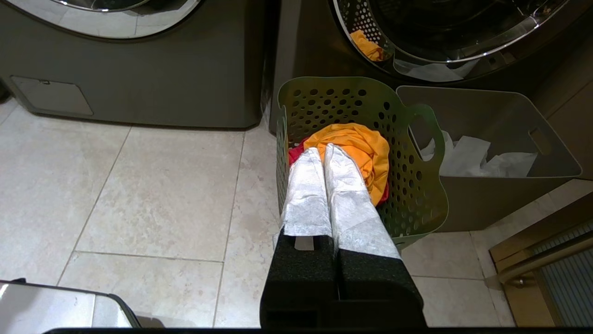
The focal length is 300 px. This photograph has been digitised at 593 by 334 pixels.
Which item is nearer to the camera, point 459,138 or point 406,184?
point 406,184

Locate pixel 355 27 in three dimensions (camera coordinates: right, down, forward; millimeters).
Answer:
(118, -296, 636)

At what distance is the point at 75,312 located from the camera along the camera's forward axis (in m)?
0.387

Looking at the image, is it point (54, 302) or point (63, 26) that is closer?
point (54, 302)

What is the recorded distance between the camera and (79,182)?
76.5cm

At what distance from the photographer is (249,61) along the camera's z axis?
2.463ft

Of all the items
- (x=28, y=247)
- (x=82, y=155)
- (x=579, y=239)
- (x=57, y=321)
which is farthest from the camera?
(x=82, y=155)

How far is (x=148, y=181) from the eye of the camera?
798 millimetres

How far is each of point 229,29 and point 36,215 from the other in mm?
630

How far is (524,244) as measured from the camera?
0.720 meters

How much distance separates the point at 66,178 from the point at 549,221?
3.849ft

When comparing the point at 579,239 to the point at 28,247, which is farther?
the point at 28,247

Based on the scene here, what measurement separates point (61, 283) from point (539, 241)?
1.061m

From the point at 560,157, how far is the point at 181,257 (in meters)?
0.897

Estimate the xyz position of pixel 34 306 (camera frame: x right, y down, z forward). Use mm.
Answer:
(-345, 183, 385)

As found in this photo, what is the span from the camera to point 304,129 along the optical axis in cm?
76.9

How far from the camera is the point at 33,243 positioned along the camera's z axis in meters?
0.664

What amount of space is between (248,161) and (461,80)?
0.597m

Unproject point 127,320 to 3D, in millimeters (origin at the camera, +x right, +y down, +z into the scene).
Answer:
(-227, 203, 389)

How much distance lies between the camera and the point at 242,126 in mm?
925

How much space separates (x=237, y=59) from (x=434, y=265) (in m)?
0.727

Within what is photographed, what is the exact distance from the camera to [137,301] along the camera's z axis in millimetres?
628

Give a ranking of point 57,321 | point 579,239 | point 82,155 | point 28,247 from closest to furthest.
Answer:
point 57,321
point 579,239
point 28,247
point 82,155
